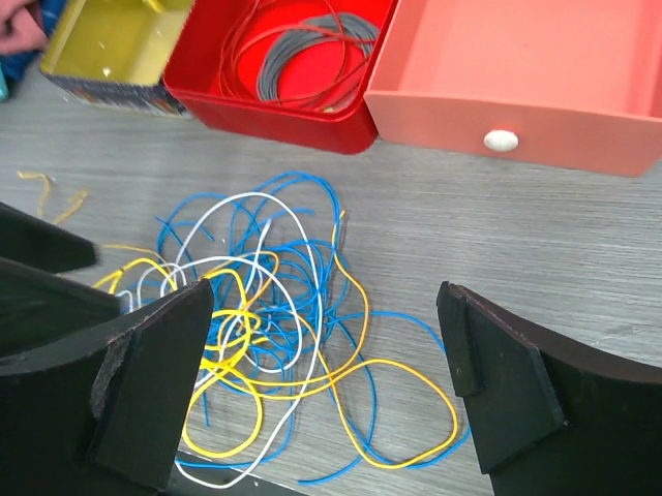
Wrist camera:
Tell me the distance from the camera to pixel (120, 223).
A: 23.3cm B: 39.3cm
B
Tell me if pixel (273, 274) is beyond 20cm from the camera.
A: Yes B: No
A
So how far away from us is pixel (442, 37) in this picture?
A: 70.5cm B: 16.1cm C: 33.6cm D: 147.7cm
C
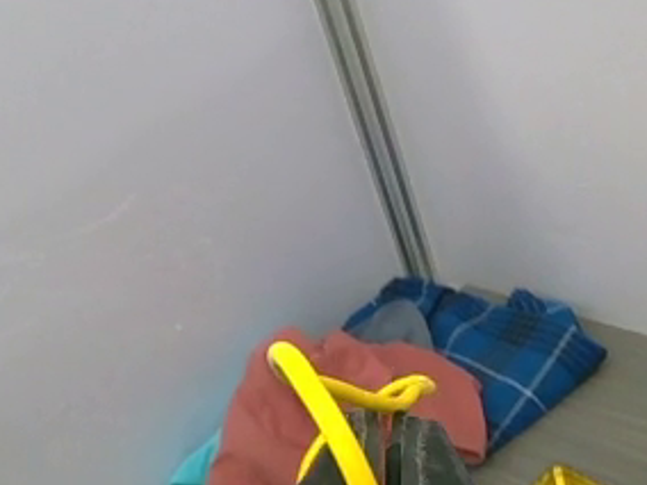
Tell me the distance from the camera to pixel (511, 60).
A: 82.5cm B: 37.6cm
A
Tell me if pixel (363, 424) is beyond 30cm from the camera.
A: Yes B: No
B
So how far away from us is pixel (42, 474) in this picture?
A: 82.2cm B: 37.5cm
A
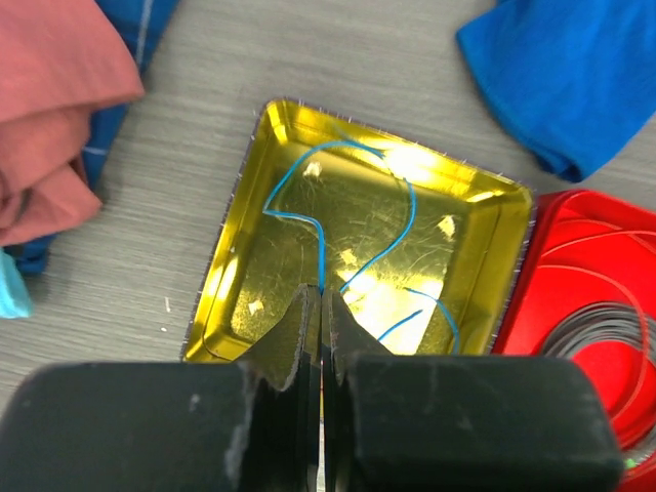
Tell me the distance from the camera to pixel (487, 124).
A: 28.3cm B: 52.0cm C: 15.4cm
A
Tell me if pixel (107, 259) is beyond 40cm from the camera.
A: No B: Yes
A
So how far away from us is pixel (19, 30) in this picture?
A: 98.1cm B: 19.9cm C: 57.7cm D: 33.9cm
B
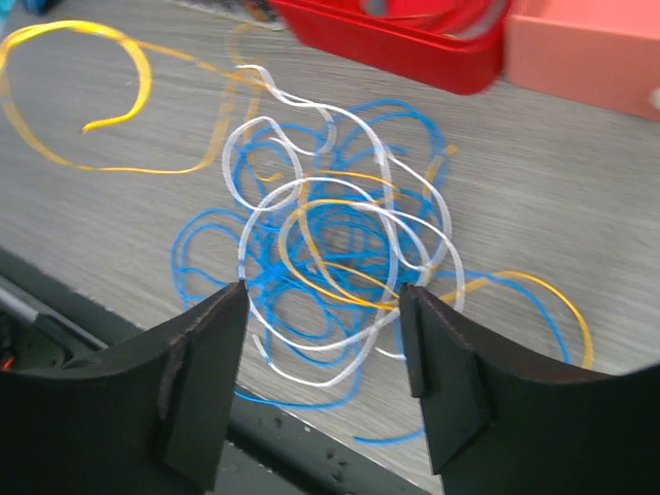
Tell me the distance from the camera to pixel (283, 376).
A: 30.0cm B: 42.2cm
A
Tell me if pixel (193, 316) is beyond 20cm from the camera.
A: No B: Yes
A
So how far away from us is pixel (336, 279) in this picture?
A: 14.9cm B: 28.4cm C: 53.9cm
B
